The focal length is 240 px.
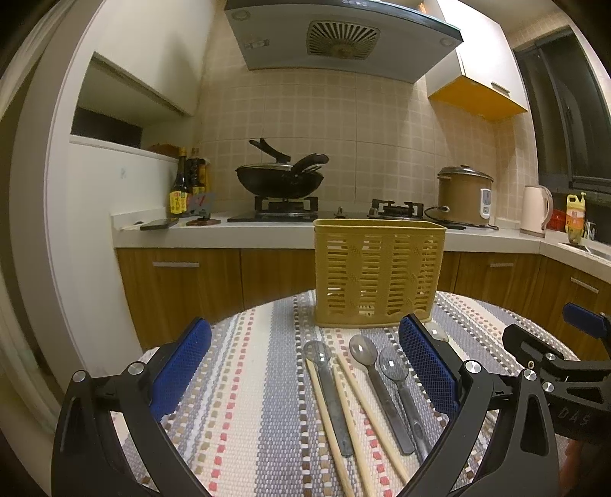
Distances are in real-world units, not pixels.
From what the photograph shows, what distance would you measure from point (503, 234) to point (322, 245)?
738 millimetres

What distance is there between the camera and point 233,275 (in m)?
0.539

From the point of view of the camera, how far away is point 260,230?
1.659ft

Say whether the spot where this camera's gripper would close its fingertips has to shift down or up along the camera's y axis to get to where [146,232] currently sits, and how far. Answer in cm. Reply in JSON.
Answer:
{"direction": "up", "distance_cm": 8.7}

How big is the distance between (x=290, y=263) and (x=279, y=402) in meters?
0.367

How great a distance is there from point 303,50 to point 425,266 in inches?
41.48

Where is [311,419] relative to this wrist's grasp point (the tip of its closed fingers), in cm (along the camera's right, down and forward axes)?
(0.5, 11.0, 3.9)

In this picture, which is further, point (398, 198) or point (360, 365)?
point (398, 198)

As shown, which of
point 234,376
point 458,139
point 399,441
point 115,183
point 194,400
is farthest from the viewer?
point 458,139

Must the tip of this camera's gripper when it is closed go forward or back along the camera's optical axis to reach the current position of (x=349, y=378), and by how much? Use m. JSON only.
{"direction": "forward", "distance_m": 0.089}

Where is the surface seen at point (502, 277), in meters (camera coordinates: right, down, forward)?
(0.662, 0.081, 0.585)

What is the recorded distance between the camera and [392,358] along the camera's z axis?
9.71 inches

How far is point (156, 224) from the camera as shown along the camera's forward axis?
0.493 meters

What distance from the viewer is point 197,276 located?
0.536 metres

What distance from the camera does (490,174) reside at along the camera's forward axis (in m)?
1.051

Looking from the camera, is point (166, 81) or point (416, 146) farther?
point (416, 146)

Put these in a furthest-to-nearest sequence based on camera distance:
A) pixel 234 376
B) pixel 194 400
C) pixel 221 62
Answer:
pixel 221 62, pixel 234 376, pixel 194 400

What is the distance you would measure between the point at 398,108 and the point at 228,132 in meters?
0.852

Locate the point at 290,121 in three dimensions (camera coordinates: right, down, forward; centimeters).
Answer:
(-7.0, -61.1, 97.5)

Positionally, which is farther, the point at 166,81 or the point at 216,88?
the point at 216,88

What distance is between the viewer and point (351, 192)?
1065 mm

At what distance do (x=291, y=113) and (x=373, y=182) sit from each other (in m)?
0.510

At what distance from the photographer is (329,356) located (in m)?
0.259

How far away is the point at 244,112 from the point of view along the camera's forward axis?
0.951m

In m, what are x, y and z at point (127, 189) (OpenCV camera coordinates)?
(-0.537, -0.192, 0.544)

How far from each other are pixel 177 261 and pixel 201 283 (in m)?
0.084

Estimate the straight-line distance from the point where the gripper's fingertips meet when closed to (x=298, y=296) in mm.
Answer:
292
